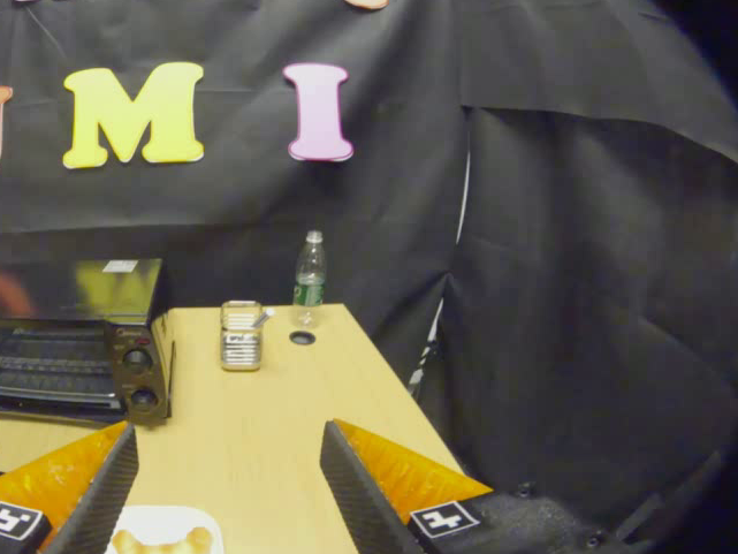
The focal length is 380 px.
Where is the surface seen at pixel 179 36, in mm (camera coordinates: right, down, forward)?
(-396, -714, 665)

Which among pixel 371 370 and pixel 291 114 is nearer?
pixel 371 370

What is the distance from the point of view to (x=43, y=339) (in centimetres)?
44.6

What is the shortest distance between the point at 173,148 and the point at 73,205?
0.305 metres

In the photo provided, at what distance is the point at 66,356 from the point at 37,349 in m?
0.069

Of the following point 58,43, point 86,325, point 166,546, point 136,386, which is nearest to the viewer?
point 166,546

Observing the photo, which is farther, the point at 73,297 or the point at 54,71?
the point at 54,71

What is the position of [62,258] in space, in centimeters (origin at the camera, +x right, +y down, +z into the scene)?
(-75.3, -6.2, 69.5)

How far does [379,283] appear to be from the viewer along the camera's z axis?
111.9cm

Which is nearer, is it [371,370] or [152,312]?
[152,312]

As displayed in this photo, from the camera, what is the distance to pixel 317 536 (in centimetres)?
31.5

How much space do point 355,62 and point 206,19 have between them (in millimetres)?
422

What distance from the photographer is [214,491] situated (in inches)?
13.46

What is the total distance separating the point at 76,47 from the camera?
535mm

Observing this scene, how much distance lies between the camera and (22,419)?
0.320m

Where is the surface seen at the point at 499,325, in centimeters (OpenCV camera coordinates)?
(38.4, 14.5, 100.9)

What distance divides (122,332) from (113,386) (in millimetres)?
128

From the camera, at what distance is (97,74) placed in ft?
1.957

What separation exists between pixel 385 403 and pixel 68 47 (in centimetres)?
115.4

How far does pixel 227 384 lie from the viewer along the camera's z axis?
548mm

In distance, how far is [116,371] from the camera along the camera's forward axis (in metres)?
0.372

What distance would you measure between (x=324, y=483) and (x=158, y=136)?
0.885 m

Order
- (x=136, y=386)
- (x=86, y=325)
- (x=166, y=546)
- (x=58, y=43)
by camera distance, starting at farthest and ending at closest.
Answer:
(x=58, y=43) → (x=136, y=386) → (x=86, y=325) → (x=166, y=546)
